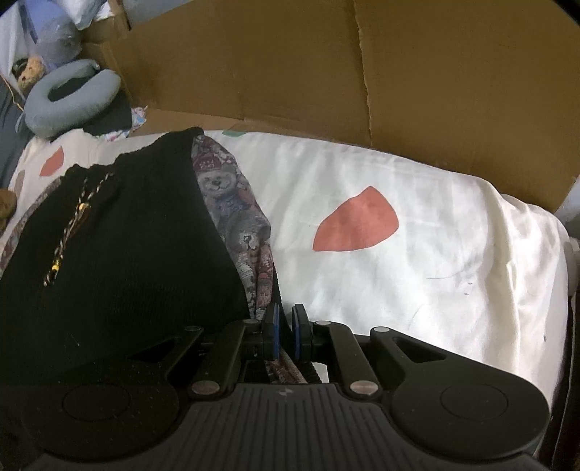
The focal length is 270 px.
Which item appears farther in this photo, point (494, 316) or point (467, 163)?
point (467, 163)

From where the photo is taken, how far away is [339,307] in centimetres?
18.3

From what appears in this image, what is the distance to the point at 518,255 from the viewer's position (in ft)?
0.507

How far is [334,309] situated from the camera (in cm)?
18.3

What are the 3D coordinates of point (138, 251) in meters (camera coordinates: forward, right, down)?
(0.210, -0.128, 0.004)

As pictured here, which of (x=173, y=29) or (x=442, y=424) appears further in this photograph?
(x=173, y=29)

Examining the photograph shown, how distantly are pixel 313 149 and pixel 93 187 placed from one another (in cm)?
28.8

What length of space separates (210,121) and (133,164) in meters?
0.205

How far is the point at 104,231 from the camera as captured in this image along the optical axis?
0.756ft

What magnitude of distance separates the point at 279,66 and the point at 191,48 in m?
0.188

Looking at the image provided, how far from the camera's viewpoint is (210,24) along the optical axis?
0.282 m

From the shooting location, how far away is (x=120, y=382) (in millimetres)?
54

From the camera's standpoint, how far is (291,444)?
4.2 cm

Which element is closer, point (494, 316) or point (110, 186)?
point (494, 316)

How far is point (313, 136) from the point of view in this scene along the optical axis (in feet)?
1.159

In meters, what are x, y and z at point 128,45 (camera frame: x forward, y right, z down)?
(0.404, -0.358, -0.454)

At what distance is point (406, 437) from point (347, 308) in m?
0.142

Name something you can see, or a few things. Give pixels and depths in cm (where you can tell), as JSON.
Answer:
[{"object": "grey neck pillow", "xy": [69, 97]}, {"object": "cardboard wall", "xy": [290, 65], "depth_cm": 28.0}]
